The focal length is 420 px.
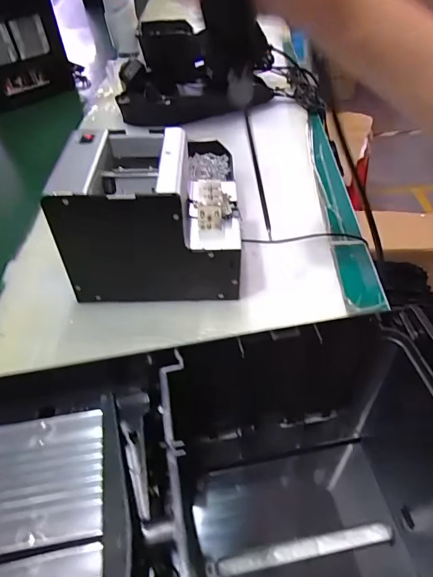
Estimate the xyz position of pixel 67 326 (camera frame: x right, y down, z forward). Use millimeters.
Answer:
(-160, 41, 448)

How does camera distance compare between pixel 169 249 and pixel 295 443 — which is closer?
pixel 295 443

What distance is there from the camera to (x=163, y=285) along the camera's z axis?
45.0 cm

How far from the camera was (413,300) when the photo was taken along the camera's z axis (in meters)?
0.959

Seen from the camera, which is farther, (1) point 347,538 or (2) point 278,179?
(2) point 278,179

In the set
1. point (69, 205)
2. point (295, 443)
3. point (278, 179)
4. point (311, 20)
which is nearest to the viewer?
point (311, 20)

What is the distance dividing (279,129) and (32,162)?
58.2 cm

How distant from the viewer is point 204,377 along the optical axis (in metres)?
0.344

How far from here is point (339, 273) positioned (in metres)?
0.498

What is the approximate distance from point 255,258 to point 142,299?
0.145 metres

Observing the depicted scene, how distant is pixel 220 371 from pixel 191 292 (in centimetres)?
13.0

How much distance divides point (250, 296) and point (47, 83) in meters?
0.808

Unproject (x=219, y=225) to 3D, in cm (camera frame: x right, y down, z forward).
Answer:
(0.3, -6.5, 43.8)

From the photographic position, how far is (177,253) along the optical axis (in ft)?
1.371

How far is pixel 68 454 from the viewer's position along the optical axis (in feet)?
0.752

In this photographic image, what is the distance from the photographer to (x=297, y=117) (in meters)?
0.794

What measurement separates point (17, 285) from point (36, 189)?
60.8 centimetres

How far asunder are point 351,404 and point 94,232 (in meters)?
0.277

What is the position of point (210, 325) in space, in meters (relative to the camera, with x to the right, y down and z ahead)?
(-0.007, 0.038, 0.435)

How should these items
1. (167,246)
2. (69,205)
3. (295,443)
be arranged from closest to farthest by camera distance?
(295,443) < (69,205) < (167,246)

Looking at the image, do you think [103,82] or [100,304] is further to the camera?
[103,82]

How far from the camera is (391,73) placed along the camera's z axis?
11.73 inches

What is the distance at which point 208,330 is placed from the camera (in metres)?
0.431
